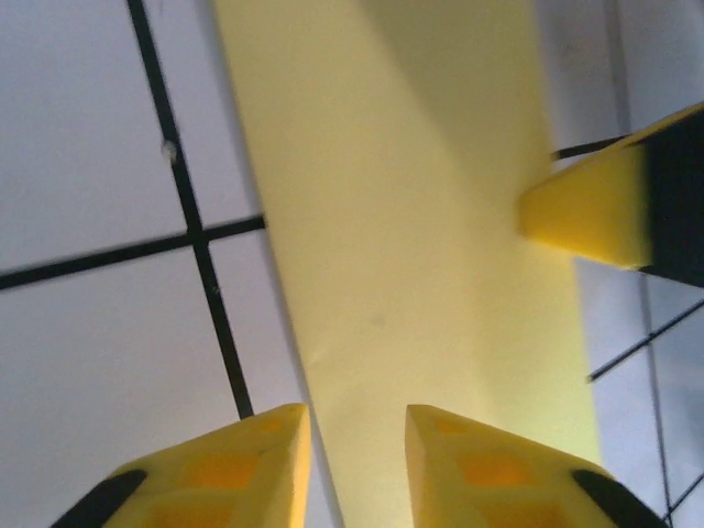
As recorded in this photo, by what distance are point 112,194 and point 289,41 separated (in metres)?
0.062

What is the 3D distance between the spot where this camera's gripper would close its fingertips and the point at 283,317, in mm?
38

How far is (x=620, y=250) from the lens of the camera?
11.9cm

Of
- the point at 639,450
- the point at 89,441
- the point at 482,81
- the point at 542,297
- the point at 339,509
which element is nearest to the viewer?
the point at 89,441

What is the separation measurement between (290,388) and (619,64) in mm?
203

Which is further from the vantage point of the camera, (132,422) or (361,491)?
(361,491)

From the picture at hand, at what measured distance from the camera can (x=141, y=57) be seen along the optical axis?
0.326 feet

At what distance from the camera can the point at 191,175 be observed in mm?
106

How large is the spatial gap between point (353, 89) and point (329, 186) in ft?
0.099

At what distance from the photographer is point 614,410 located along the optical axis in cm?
20.4

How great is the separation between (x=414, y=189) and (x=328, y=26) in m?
0.054

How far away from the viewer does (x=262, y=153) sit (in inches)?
4.52

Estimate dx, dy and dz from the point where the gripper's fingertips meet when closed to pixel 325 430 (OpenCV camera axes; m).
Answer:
(-0.009, 0.014, 0.033)

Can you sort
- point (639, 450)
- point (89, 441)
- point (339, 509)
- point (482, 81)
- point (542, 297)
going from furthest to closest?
1. point (639, 450)
2. point (542, 297)
3. point (482, 81)
4. point (339, 509)
5. point (89, 441)

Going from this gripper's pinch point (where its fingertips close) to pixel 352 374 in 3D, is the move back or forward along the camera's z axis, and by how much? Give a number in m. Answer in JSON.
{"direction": "forward", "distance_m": 0.037}

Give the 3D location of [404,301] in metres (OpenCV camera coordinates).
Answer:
(0.017, 0.011, 0.140)

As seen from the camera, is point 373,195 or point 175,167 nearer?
point 175,167

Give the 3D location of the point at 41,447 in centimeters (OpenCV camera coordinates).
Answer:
(-6.6, 3.9, 9.2)

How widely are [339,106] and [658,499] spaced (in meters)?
0.258

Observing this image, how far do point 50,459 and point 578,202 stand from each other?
0.151 meters

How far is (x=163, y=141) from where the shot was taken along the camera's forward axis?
10.2 cm

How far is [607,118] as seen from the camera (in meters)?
0.193

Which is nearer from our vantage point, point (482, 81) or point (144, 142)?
point (144, 142)

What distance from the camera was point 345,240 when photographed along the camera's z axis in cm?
12.8

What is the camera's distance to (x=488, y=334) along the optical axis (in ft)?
0.524

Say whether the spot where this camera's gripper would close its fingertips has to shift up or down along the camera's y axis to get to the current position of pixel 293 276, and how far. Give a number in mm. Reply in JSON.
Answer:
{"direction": "up", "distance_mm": 31}

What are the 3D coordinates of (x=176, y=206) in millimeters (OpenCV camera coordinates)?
(-42, -15, 105)
